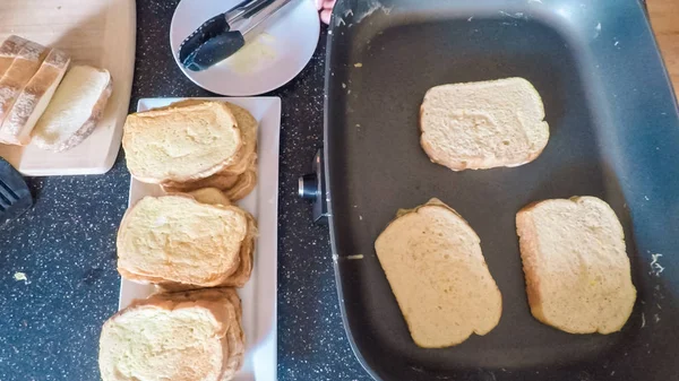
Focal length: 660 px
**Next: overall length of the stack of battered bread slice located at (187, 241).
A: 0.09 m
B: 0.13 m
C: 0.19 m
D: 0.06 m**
B

